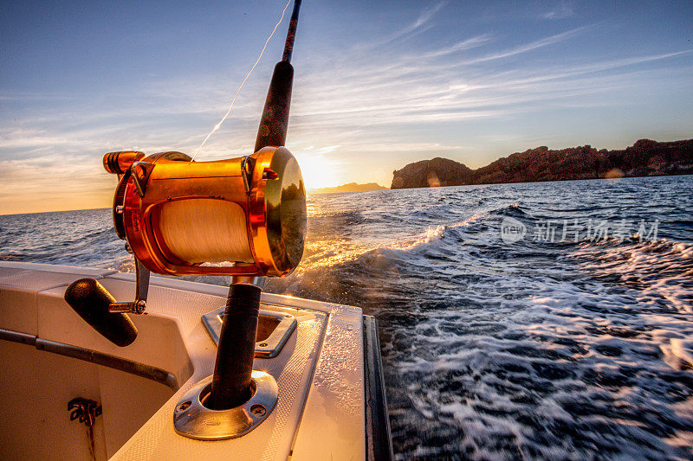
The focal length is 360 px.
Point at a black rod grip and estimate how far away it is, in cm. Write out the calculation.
Position in the image: (236, 348)
Edges: (225, 409), (247, 284)
Size in the image = sqrt((247 - 225)**2 + (409 - 284)**2) = 127 px
Actual size ~ 11.3 cm
Depth = focal length * actual size / size in the image = 360 * 11.3 / 127 = 32.0 cm
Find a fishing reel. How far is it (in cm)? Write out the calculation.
Position in the image: (197, 225)
Edges: (67, 291), (302, 178)
Size in the image = sqrt((302 - 67)**2 + (291 - 178)**2) = 261 px
Actual size ~ 21.2 cm
Depth = focal length * actual size / size in the image = 360 * 21.2 / 261 = 29.2 cm
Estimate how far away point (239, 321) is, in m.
0.317
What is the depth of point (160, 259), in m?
0.301
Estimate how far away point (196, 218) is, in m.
0.293
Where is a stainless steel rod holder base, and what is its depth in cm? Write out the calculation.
Position in the image: (224, 419)
Edges: (173, 425), (277, 396)
Size in the image = sqrt((277 - 173)**2 + (425 - 396)**2) = 108 px
Actual size ~ 9.4 cm
Depth = focal length * actual size / size in the image = 360 * 9.4 / 108 = 31.3 cm
